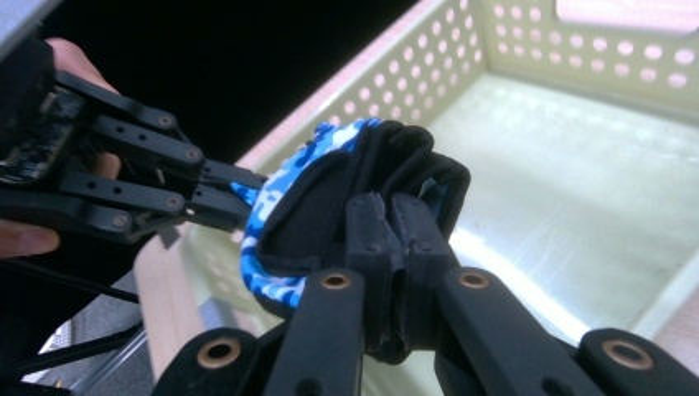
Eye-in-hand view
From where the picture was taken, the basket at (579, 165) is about twenty-three centimetres away.
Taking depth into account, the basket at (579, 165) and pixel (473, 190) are seven centimetres apart.
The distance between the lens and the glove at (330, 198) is thirteen centimetres.
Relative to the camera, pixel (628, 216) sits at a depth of twenty centimetres.
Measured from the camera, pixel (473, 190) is twenty-five centimetres away.
